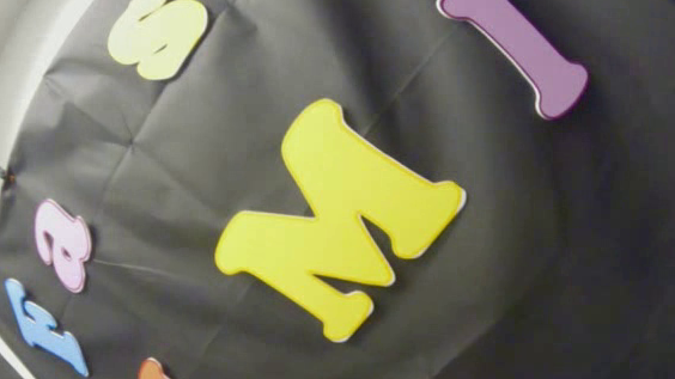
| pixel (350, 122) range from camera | 0.61 meters |
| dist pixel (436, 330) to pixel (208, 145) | 0.54 meters |
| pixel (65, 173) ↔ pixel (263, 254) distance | 0.52 meters |
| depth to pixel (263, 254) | 0.63 meters |
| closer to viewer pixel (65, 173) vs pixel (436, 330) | pixel (436, 330) |
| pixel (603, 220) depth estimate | 0.56 meters |
